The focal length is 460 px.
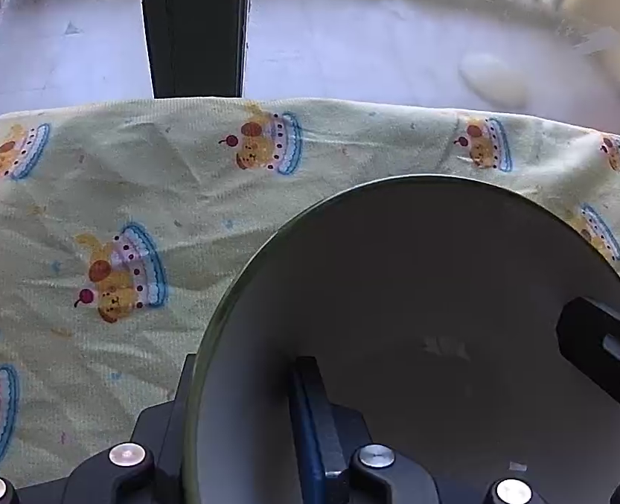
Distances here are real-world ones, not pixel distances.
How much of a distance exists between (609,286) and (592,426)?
4.1 centimetres

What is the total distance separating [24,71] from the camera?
3.797ft

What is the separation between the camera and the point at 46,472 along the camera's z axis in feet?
0.40

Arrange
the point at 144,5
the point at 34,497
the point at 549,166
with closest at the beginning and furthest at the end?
the point at 34,497
the point at 549,166
the point at 144,5

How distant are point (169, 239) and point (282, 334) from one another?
0.09 m

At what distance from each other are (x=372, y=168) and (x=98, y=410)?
0.15 m

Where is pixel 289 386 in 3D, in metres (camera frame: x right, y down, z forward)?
(-0.004, 0.031, 0.103)

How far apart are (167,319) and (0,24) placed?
5.727ft

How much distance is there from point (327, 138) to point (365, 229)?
10.8 cm

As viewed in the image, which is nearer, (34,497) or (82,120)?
(34,497)

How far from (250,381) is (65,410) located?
0.281 ft

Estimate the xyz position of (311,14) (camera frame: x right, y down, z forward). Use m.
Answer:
(0.028, -0.866, 1.520)

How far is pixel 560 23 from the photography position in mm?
1823

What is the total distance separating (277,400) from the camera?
0.10m

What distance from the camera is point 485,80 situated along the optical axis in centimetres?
150.8

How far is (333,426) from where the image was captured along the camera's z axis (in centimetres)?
8.7

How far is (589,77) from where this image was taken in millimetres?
1731

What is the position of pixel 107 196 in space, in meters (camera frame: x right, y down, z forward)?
(-0.082, -0.023, 0.173)

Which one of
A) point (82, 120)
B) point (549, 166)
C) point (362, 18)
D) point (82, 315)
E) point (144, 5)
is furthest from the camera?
point (362, 18)

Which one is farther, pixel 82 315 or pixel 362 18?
pixel 362 18

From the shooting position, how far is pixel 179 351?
0.15 m

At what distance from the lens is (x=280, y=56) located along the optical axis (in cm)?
137.3

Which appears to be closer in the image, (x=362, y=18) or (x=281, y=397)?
(x=281, y=397)
